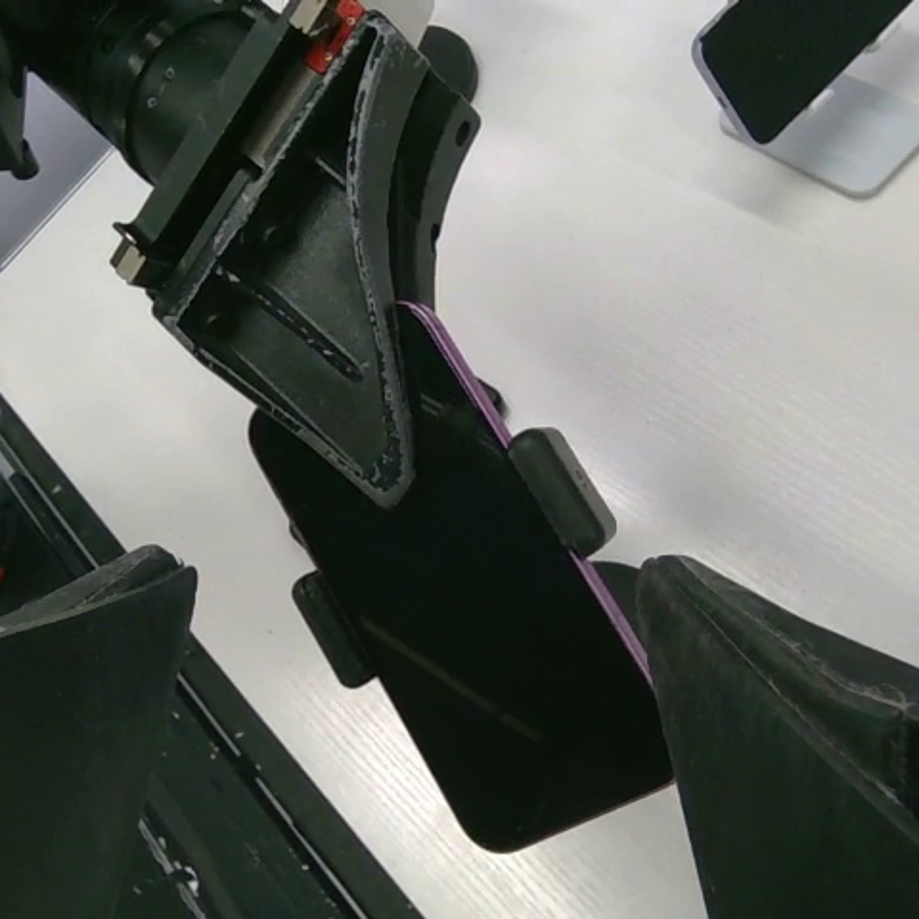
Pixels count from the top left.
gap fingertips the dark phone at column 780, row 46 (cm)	40
